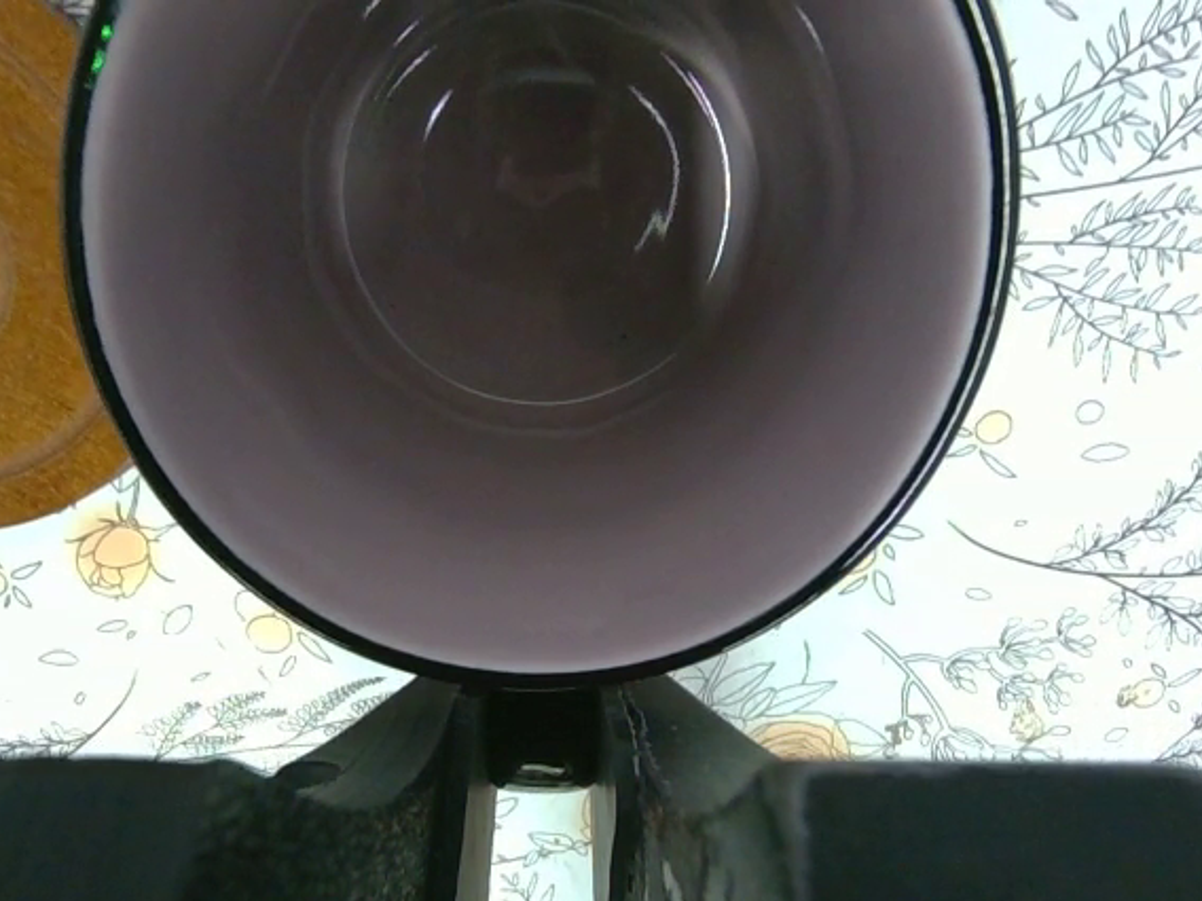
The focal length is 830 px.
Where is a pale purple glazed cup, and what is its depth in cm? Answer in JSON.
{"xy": [534, 333], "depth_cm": 14.5}
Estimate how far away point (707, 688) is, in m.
0.206
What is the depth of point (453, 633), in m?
0.093
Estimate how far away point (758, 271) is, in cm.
12.6
